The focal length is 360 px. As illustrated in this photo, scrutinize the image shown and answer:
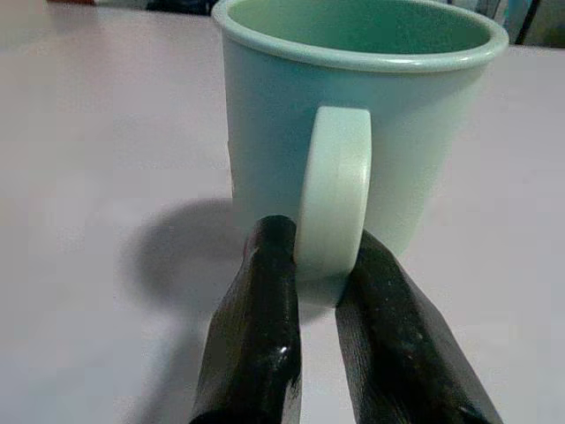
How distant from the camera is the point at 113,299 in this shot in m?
0.158

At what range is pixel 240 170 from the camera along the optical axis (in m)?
0.126

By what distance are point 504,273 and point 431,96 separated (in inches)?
5.19

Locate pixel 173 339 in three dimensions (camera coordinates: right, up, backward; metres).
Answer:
(-0.045, -0.054, -0.145)

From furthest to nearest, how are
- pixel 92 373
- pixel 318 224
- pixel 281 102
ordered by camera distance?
pixel 92 373
pixel 281 102
pixel 318 224

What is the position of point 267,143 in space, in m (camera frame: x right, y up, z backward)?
(-0.005, 0.019, -0.106)

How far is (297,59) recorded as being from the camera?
8.4 centimetres

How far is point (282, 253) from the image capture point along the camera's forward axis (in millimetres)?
73

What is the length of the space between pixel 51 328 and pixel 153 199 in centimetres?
8.5

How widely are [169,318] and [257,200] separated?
0.071m

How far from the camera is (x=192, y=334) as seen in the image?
0.147 m

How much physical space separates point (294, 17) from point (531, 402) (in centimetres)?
17.6

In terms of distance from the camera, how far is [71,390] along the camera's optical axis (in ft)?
0.422

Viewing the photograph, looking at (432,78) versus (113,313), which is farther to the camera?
(113,313)

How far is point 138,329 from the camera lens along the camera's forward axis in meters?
0.148

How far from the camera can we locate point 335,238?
0.069 meters

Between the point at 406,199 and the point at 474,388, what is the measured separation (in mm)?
69

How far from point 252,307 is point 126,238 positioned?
147 millimetres

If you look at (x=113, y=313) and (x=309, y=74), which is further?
(x=113, y=313)

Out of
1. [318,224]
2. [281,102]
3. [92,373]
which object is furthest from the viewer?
[92,373]

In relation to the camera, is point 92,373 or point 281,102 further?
point 92,373

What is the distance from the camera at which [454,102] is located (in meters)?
0.096

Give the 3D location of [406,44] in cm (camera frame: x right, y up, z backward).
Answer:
(5.0, 6.6, -14.4)
